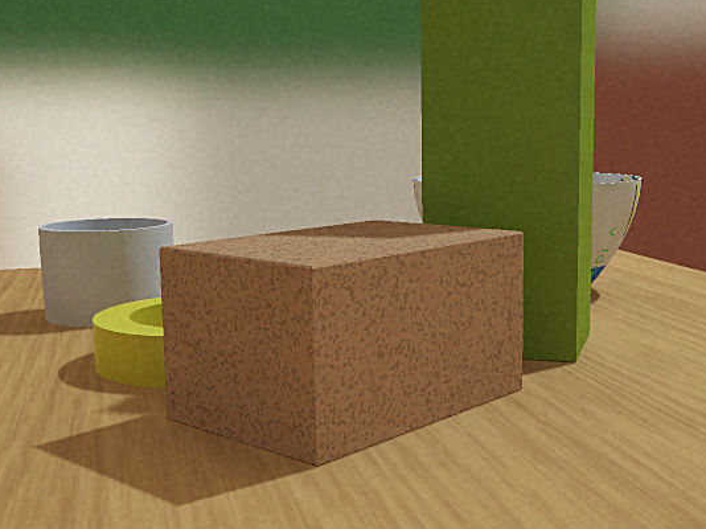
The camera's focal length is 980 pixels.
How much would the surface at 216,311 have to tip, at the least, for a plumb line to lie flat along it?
Approximately 0°.
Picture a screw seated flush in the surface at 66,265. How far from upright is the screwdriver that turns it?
Approximately 90°.
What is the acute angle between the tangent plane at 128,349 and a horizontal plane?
Approximately 90°.
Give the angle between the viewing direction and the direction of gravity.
Approximately 82°.
